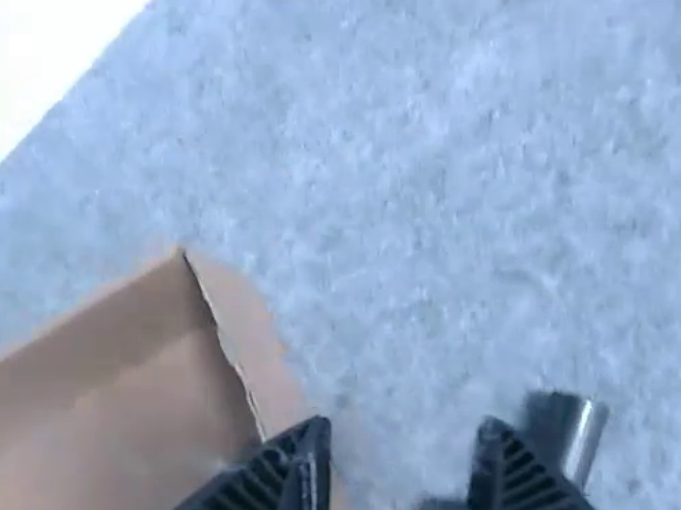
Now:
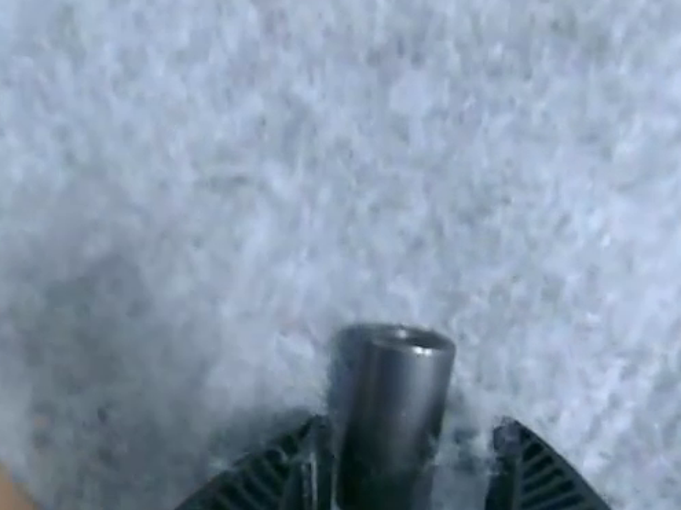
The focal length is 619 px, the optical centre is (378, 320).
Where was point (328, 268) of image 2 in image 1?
[562, 335]
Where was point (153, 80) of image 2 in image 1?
[483, 215]
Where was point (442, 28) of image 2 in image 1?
[660, 220]
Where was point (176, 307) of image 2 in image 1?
[459, 339]
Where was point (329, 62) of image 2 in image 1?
[590, 225]
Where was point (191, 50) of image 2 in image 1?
[510, 204]
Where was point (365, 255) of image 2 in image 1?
[588, 332]
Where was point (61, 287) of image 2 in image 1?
[390, 314]
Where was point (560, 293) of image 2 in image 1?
out of view
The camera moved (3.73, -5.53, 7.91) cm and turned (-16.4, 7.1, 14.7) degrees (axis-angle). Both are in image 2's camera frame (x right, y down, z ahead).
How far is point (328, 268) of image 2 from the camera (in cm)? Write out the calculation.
Same point in image 1: (562, 335)
Lens distortion: small
With the camera's turn undone = (562, 335) rotated by (16.4, -7.1, -14.7) degrees = (462, 119)
Disparity in y = 119 - 268 = -149 px
Pixels from centre = 119 - 320 = -201 px
Depth = (focal length × move down - pixels from centre × move ahead) / disparity = (619 × (-5.53) - (-201) × 7.91) / (-149) = (-3423.07 - (-1589.91)) / (-149) = -1833.16 / (-149) = 12.3 cm
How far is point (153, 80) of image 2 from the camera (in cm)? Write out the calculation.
Same point in image 1: (483, 215)
Lens distortion: small
With the camera's turn undone = (483, 215) rotated by (16.4, -7.1, -14.7) degrees = (355, 6)
Disparity in x = 355 - 153 = 202 px
Pixels from centre = 355 - 378 = -23 px
Depth = (focal length × move right - pixels from centre × move ahead) / disparity = (619 × 3.73 - (-23) × 7.91) / 202 = (2308.87 - (-181.93)) / 202 = 2490.8 / 202 = 12.3 cm
